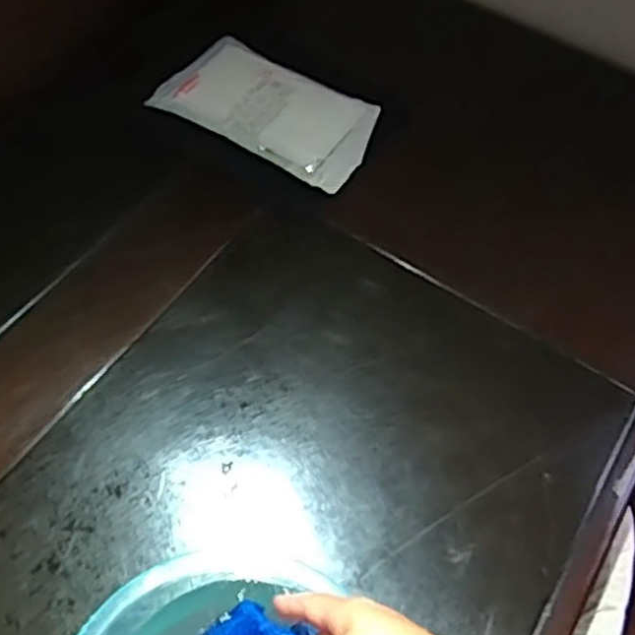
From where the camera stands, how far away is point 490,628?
0.508 meters

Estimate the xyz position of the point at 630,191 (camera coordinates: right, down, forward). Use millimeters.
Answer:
(320, -129, 747)

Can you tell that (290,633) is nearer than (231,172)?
Yes

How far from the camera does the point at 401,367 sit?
621 millimetres

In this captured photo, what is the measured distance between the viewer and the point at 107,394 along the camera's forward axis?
0.585 metres

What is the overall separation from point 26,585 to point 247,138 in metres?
0.446

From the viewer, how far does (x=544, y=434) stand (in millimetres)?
587

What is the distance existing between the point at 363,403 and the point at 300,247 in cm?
16.9

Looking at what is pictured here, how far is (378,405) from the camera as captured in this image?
0.600 metres

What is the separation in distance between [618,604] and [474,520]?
17.4 centimetres

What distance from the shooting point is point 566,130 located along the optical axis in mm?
755

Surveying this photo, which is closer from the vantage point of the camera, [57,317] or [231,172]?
[57,317]

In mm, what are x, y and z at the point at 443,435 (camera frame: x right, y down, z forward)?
(101, 95, 587)

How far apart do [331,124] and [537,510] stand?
416 millimetres

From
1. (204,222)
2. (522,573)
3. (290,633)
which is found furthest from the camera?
(204,222)

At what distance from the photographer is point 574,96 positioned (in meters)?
0.751

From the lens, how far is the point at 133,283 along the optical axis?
64.1 centimetres

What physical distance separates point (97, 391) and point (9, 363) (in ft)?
0.279

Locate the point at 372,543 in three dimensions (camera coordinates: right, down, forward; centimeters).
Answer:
(4.1, 16.7, 54.1)

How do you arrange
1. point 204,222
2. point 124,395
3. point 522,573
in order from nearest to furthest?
1. point 522,573
2. point 124,395
3. point 204,222

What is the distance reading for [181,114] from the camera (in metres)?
0.741

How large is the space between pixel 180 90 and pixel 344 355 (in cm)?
34.3

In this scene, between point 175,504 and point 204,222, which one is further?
point 204,222
